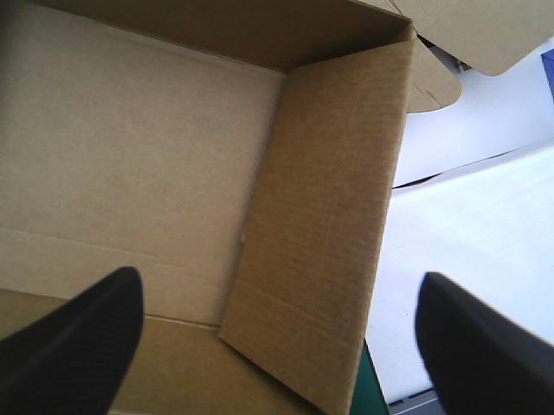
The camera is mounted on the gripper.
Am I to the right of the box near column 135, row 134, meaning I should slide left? yes
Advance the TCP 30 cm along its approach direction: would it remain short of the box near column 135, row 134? no
